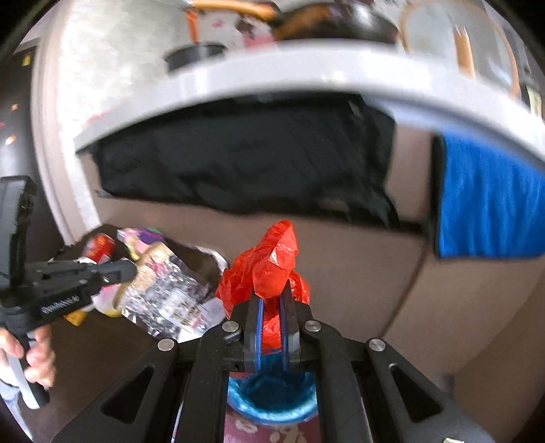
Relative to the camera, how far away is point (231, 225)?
0.39m

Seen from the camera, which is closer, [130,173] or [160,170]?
[160,170]

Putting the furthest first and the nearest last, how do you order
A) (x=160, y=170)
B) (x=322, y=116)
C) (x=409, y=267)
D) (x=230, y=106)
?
(x=160, y=170) → (x=409, y=267) → (x=230, y=106) → (x=322, y=116)

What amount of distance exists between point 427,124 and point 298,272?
330 mm

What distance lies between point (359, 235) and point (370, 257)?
49 mm

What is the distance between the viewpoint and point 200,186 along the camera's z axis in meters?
0.33

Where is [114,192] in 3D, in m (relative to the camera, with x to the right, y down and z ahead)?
(-0.441, -0.109, 0.459)

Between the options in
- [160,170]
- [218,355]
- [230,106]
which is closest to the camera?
[218,355]

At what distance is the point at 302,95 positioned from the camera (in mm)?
222

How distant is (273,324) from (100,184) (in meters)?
0.64

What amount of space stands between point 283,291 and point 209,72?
0.957ft

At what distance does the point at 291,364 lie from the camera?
6.7 centimetres

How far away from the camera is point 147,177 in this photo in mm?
367

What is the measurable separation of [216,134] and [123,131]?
267mm

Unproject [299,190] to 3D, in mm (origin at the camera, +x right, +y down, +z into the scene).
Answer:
(38, -56, 285)

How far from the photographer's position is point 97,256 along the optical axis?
331 mm

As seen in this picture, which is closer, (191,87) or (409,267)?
(191,87)

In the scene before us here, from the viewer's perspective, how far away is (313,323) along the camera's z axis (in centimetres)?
8.2

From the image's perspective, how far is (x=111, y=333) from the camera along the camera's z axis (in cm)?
23.6

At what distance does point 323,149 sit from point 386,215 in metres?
0.13

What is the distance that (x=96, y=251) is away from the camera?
33.7 centimetres

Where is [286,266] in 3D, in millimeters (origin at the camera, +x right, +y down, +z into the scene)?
(8, 20, 121)

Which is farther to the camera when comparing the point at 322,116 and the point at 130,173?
the point at 130,173
